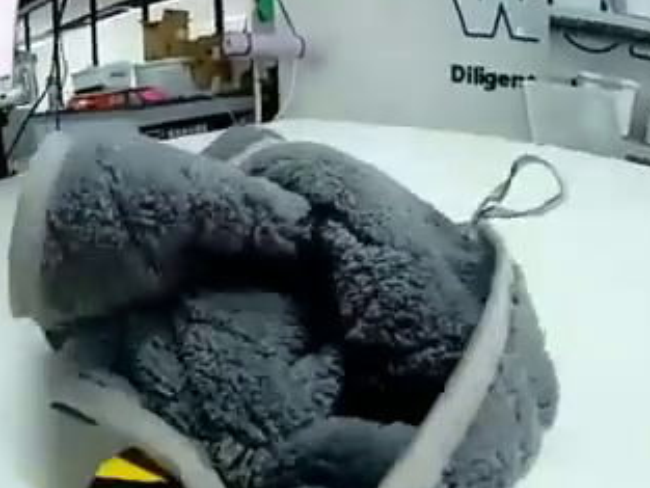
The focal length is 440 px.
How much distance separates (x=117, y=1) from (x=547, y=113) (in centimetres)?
460.9

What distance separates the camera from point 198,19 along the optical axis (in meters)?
3.544

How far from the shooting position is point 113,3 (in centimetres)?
393.6

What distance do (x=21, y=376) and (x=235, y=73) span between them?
283.3cm

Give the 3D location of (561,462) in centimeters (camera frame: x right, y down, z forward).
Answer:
(9.4, 8.2, 13.5)

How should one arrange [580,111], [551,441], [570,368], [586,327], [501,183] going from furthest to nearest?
[580,111] > [501,183] > [586,327] > [570,368] > [551,441]

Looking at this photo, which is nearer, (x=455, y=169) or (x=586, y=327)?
(x=586, y=327)

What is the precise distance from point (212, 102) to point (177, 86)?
360 mm

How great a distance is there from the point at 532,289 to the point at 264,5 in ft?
7.929

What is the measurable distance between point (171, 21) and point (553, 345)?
9.605 ft

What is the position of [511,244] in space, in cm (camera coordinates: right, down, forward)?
(15.7, 0.1, 34.2)

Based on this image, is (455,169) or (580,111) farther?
(580,111)

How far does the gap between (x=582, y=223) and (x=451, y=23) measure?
7.678ft

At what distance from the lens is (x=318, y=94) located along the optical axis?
9.088 feet

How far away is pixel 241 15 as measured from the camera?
10.951ft

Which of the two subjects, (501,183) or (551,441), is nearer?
(551,441)

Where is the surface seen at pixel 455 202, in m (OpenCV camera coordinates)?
(0.138, -0.042, 0.443)

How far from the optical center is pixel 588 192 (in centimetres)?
52.6

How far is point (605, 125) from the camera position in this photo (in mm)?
1256

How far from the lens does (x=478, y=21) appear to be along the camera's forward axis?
7.297ft

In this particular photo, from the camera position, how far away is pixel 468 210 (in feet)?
1.379

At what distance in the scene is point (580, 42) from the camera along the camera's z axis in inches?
77.80

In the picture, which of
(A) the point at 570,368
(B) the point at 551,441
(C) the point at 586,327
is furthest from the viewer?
(C) the point at 586,327
